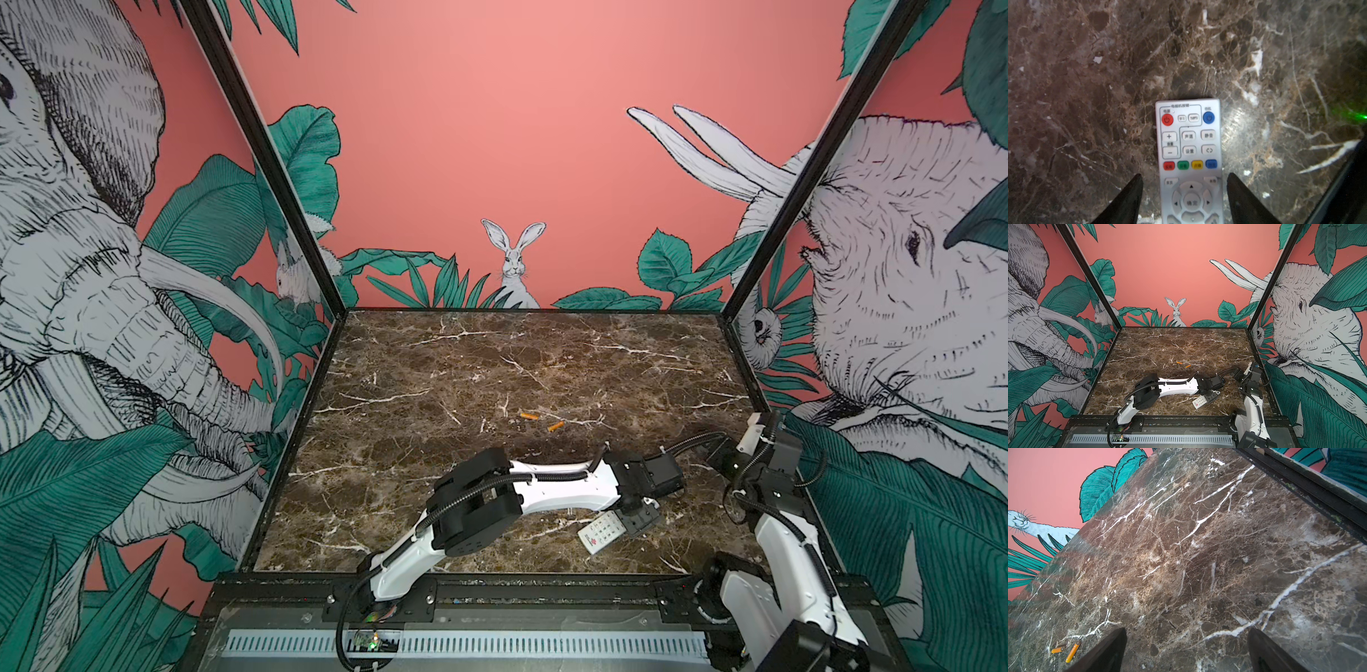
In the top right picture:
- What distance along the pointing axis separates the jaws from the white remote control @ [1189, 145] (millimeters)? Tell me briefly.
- 13 mm from the fingertips.
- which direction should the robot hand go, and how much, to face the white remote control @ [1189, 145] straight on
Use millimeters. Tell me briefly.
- Move 5 mm right and 21 mm up to align with the white remote control @ [1189, 145].
